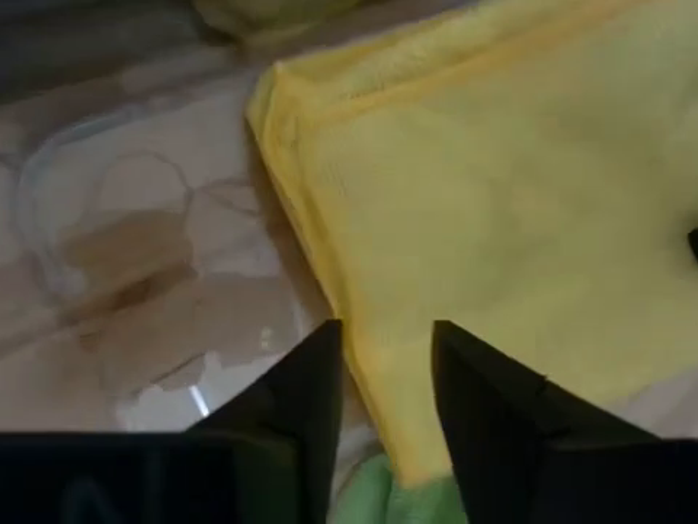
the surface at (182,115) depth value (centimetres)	15.3
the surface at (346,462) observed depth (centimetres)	17.9
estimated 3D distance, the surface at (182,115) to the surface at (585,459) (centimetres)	14.7
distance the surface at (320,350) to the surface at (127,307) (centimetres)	8.8
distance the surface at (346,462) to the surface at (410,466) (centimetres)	2.5
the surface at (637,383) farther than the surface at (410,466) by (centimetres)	4.9
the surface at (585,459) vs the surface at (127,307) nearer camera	surface at (585,459)
